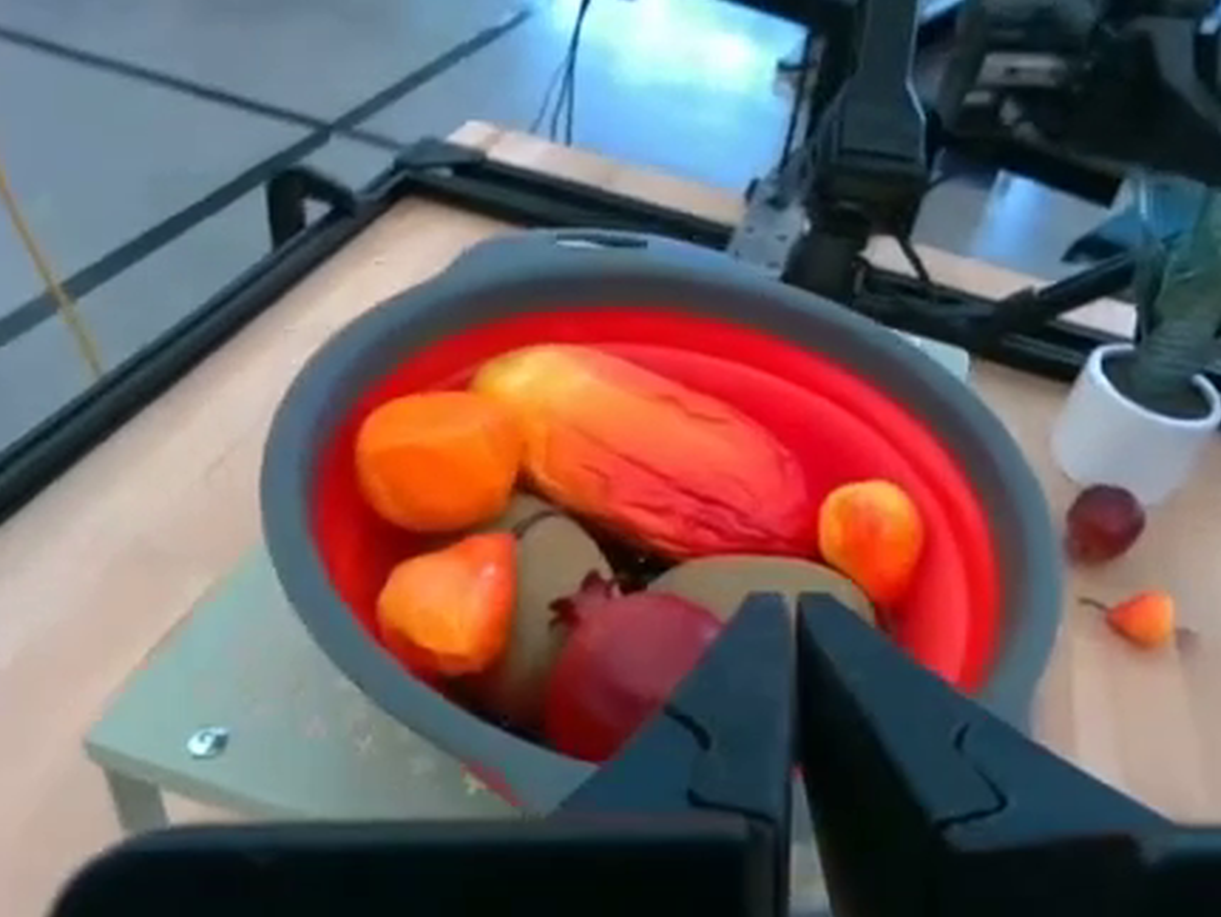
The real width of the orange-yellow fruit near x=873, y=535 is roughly 3 cm.
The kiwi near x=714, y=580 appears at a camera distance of 25 cm.
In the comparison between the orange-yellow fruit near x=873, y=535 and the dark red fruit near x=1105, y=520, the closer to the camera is the orange-yellow fruit.
